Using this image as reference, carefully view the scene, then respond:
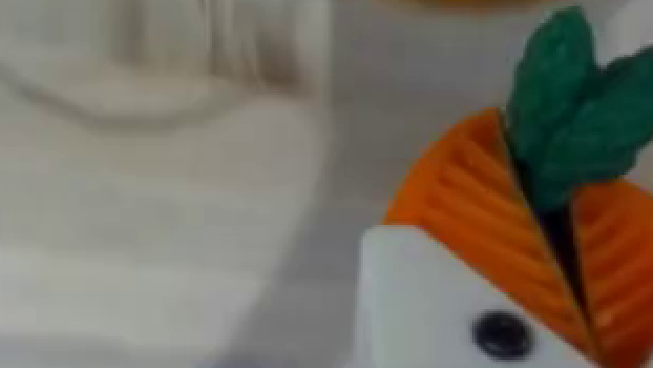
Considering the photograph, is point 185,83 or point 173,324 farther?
point 173,324

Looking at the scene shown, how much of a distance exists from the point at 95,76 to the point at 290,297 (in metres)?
0.132

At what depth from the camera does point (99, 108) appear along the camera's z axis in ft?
1.050

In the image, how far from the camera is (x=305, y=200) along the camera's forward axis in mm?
340

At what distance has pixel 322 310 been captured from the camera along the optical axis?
361 mm

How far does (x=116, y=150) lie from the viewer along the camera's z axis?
1.075ft

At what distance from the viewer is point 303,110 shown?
0.323 meters

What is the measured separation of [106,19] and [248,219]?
0.341ft

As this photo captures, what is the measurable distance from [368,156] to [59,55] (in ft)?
0.442

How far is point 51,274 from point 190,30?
0.427 feet

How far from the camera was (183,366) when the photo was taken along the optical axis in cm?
37.0

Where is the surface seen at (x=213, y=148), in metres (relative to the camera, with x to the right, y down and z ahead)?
(-0.049, -0.015, 0.329)

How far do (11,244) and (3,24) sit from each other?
99 millimetres

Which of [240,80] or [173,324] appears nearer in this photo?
[240,80]

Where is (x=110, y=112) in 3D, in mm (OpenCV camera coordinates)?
(-91, -30, 321)

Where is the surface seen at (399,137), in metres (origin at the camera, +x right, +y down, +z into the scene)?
(0.032, -0.020, 0.330)

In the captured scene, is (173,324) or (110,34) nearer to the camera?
(110,34)

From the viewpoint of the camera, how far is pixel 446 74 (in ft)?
1.048

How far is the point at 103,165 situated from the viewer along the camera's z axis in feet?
1.083

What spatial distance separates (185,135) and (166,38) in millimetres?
42

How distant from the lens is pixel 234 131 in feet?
1.070
